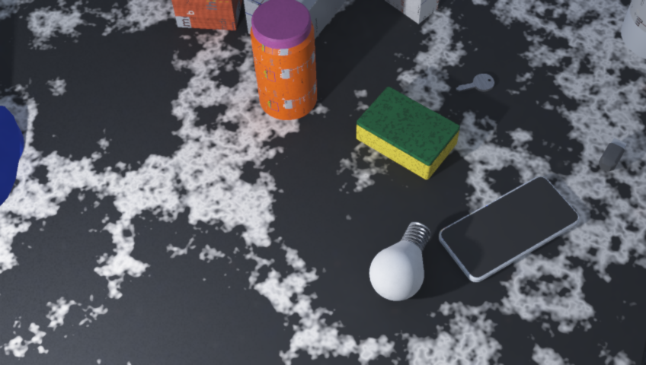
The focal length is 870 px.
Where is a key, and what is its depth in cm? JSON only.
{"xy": [478, 84], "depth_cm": 105.3}
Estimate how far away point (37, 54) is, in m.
1.099
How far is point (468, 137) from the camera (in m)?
1.016
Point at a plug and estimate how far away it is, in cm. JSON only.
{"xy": [612, 155], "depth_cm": 97.7}
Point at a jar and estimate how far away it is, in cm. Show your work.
Location: (284, 58)
Opposite edges: (255, 61), (315, 58)
Size in pixels = √((315 - 255)² + (61 - 58)²) = 60 px
Physical size ≈ 6.6 cm
Depth = focal length · physical size / size in pixels = 870 · 6.6 / 60 = 95.7 cm
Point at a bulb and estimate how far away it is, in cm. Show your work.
Location: (401, 265)
Opposite edges: (392, 300), (403, 236)
Size in pixels = √((403 - 392)² + (300 - 236)²) = 65 px
Physical size ≈ 7.0 cm
Depth = focal length · physical size / size in pixels = 870 · 7.0 / 65 = 93.7 cm
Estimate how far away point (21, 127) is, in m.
1.038
